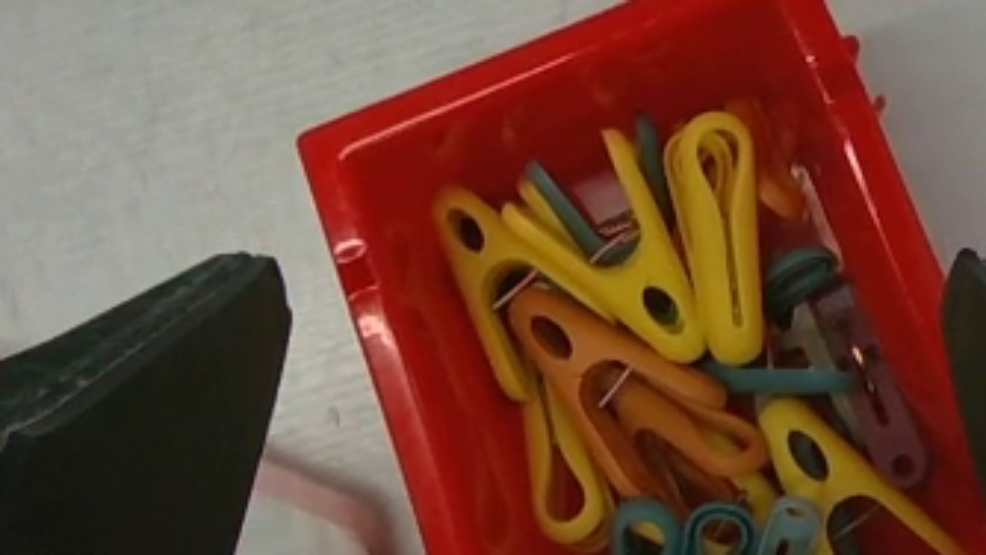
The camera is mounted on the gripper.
<question>Does the yellow clothespin at (709,154) have to be pushed rightward to align with the gripper, assuming the gripper remains in place?
(A) Yes (B) No</question>
<answer>B</answer>
<question>Moving forward 20 centimeters, would the gripper's fingertips stop short of the yellow clothespin at (709,154)?
(A) No (B) Yes</question>
<answer>A</answer>
